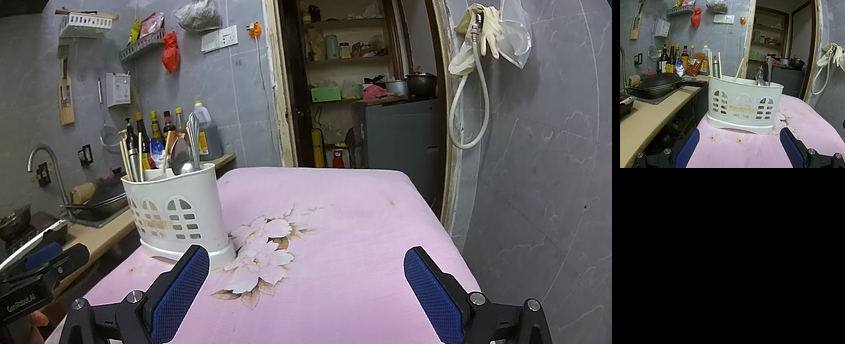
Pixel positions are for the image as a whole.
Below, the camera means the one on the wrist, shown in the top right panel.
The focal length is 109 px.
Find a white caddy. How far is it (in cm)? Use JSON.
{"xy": [743, 107], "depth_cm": 24.6}
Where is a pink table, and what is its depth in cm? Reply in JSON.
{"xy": [755, 164], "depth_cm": 17.7}
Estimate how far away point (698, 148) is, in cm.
19.7
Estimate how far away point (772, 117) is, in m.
0.27
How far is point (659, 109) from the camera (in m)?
0.30
